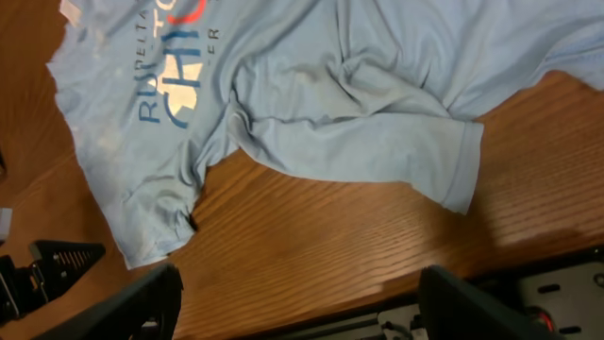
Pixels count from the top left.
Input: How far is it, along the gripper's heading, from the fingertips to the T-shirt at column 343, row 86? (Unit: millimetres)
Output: About 240 mm
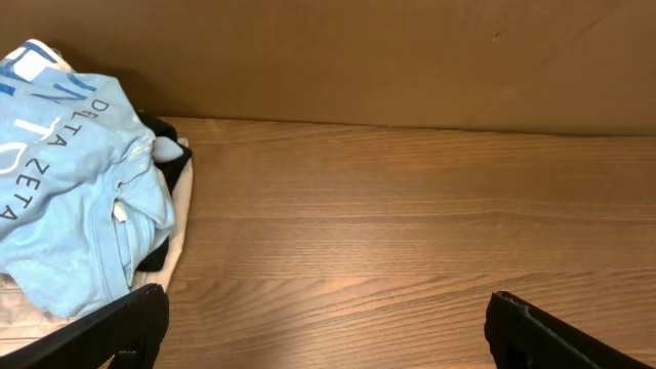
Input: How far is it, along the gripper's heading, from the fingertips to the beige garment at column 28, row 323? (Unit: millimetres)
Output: About 164 mm
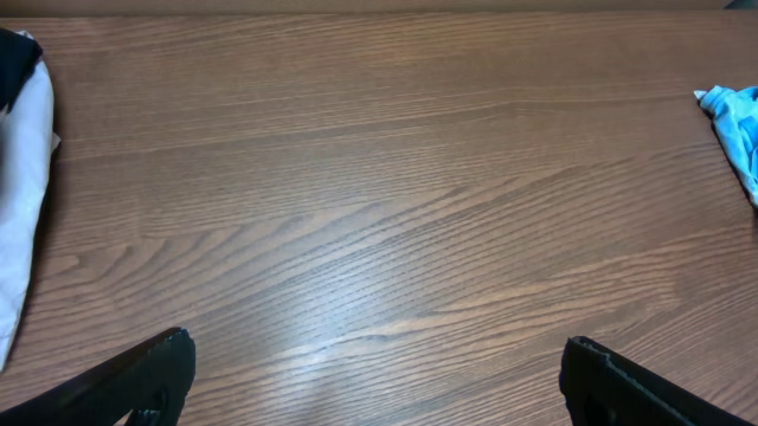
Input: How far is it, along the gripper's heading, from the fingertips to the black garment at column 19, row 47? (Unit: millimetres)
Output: About 270 mm
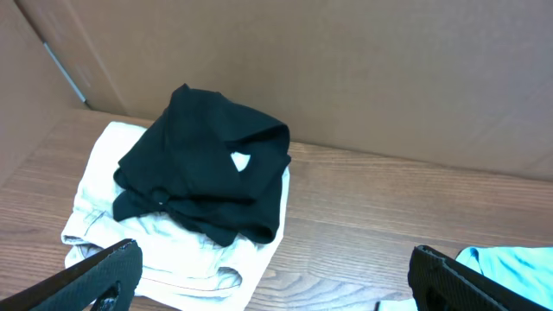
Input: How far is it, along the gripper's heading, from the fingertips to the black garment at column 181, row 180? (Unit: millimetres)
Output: About 219 mm
